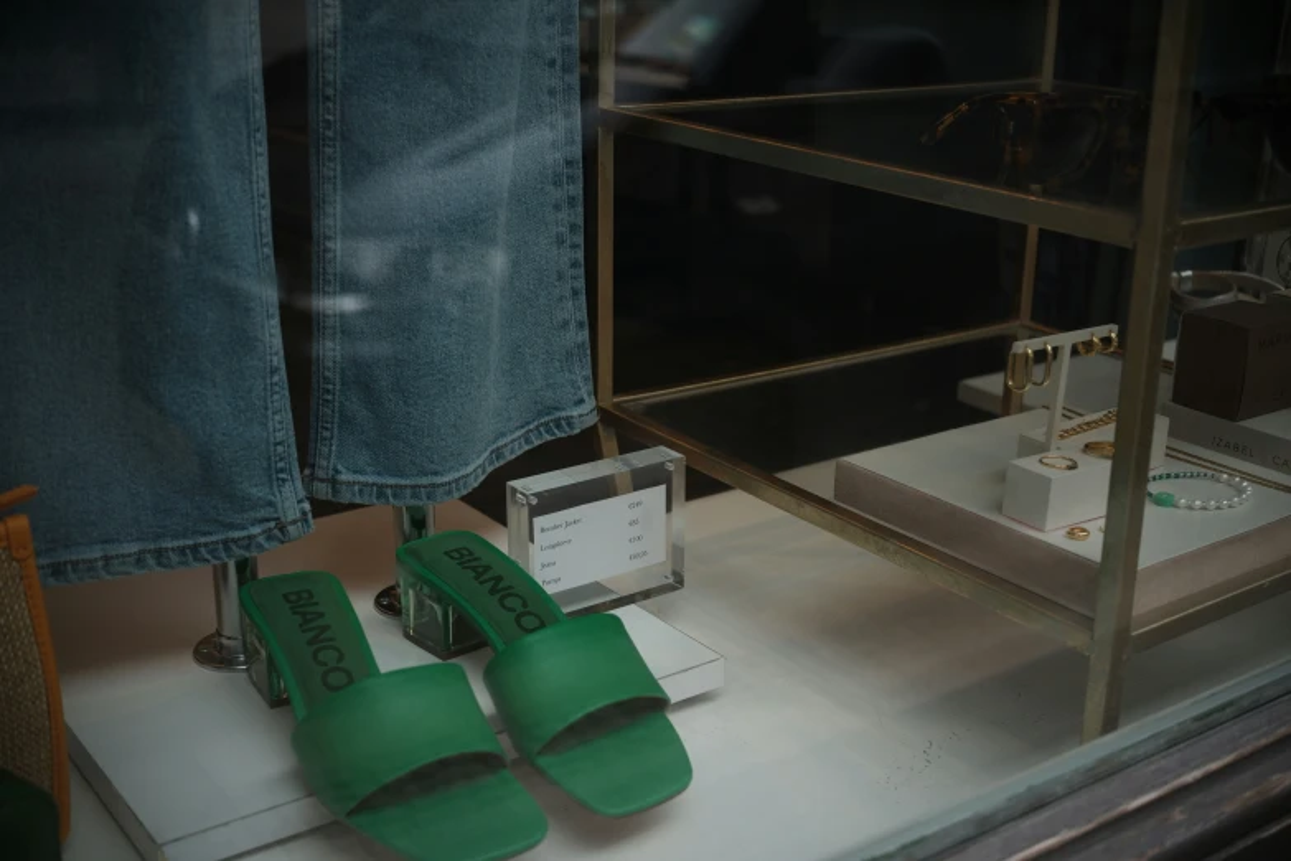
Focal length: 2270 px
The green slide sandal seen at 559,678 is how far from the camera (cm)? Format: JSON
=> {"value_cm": 146.8}
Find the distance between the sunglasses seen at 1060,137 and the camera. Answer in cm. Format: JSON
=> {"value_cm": 151.1}
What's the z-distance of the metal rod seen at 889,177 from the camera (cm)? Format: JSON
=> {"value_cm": 154.0}
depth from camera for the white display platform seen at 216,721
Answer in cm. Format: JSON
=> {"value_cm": 152.4}
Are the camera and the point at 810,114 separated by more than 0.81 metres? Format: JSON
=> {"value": true}
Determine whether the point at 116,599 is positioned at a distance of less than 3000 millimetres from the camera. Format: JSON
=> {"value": true}
